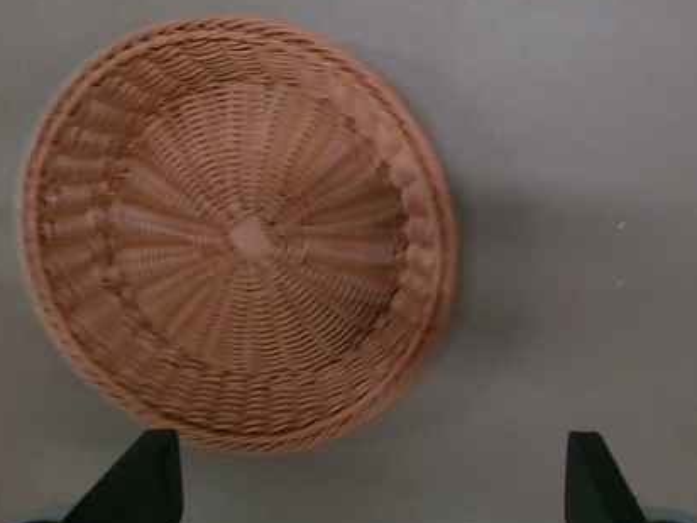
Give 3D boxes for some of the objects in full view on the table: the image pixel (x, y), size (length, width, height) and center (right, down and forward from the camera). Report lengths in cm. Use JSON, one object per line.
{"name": "brown wicker basket", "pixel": [235, 231], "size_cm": [28.1, 27.9, 5.8], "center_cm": [-6.8, -1.7, 46.1]}

